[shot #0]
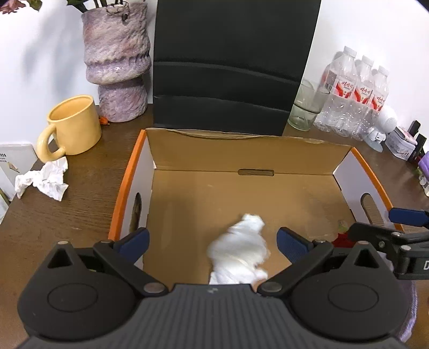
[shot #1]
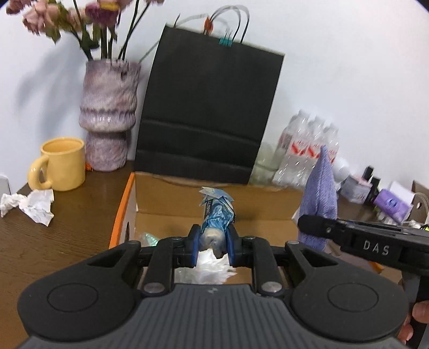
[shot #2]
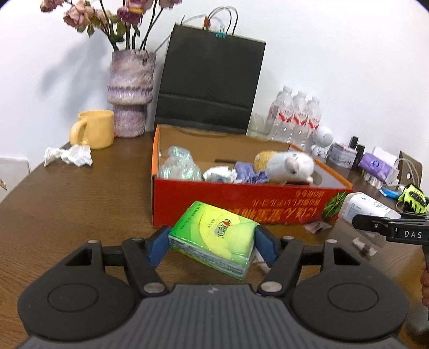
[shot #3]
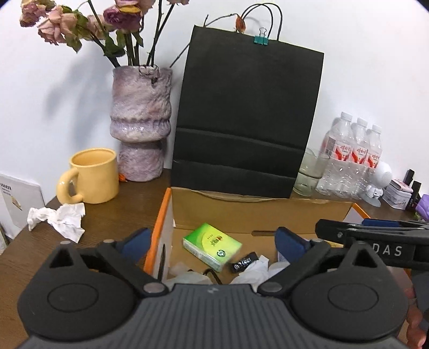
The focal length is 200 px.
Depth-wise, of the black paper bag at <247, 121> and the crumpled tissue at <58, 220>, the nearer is the crumpled tissue.
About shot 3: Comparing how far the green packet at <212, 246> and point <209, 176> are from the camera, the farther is point <209, 176>.
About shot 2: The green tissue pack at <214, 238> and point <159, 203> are 0.099 m apart.
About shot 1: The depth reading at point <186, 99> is 0.367 m.
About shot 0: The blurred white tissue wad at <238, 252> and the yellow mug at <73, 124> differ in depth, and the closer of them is the blurred white tissue wad.
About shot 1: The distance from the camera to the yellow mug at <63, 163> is 0.282 m.
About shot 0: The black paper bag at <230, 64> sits 0.290 m from the camera.
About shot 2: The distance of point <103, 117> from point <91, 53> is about 0.316 m.
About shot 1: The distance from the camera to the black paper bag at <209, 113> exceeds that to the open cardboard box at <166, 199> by 0.071 m.
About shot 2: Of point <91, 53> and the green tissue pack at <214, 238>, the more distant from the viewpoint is point <91, 53>.
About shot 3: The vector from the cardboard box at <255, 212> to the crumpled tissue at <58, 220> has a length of 0.314 m.
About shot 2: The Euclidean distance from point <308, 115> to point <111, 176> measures 0.643 m.
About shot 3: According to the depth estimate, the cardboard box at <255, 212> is 0.299 m from the camera.
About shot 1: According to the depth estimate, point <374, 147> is 0.618 m from the camera.
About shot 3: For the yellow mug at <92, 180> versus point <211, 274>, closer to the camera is point <211, 274>.
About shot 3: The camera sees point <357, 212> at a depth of 0.293 m.
